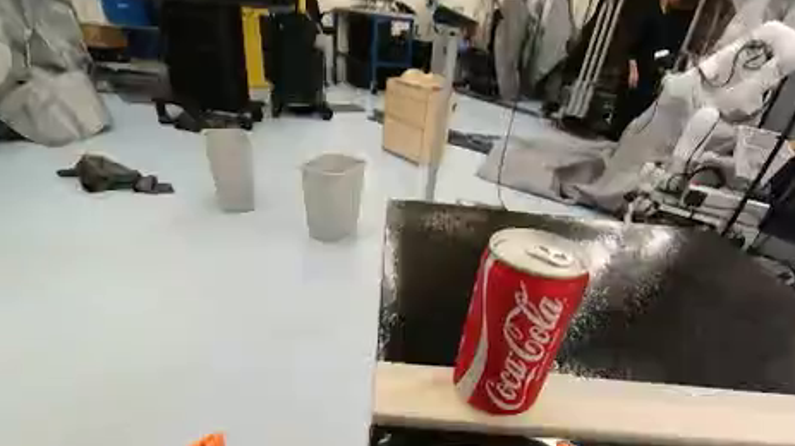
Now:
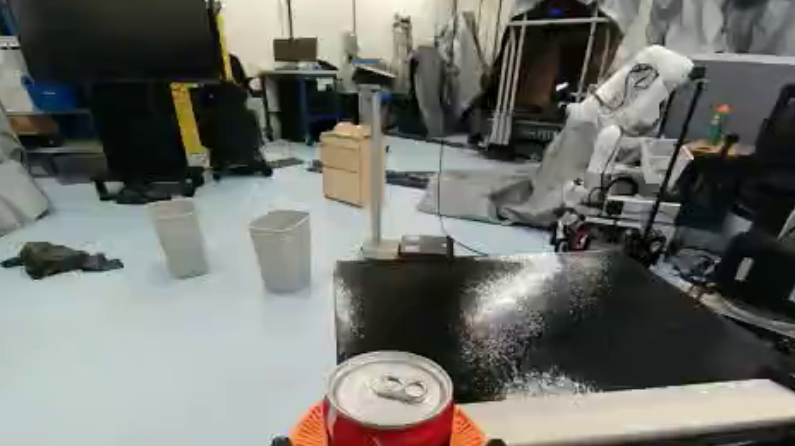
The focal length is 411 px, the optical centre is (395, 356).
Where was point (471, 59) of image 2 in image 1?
[560, 18]
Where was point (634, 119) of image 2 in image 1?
[736, 103]
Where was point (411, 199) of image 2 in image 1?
[471, 163]
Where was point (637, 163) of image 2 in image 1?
[729, 154]
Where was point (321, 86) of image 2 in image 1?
[396, 31]
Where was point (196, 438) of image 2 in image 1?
[222, 371]
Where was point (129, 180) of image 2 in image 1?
[189, 106]
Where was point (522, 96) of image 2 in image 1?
[609, 68]
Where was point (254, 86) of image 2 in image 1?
[327, 22]
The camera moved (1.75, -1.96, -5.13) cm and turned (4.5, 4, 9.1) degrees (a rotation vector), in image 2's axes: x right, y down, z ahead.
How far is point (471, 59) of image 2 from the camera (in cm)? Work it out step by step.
In image 1: (560, 18)
Lens distortion: small
With the camera's turn undone = (560, 18) rotated by (-4.5, -4, -9.1) degrees = (471, 57)
Disparity in y = 57 - 59 = -2 px, too small to triangulate
Depth ≈ 672.5 cm
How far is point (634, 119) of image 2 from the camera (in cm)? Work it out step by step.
In image 1: (736, 103)
Lens distortion: too large to triangulate
Depth ≈ 214.9 cm
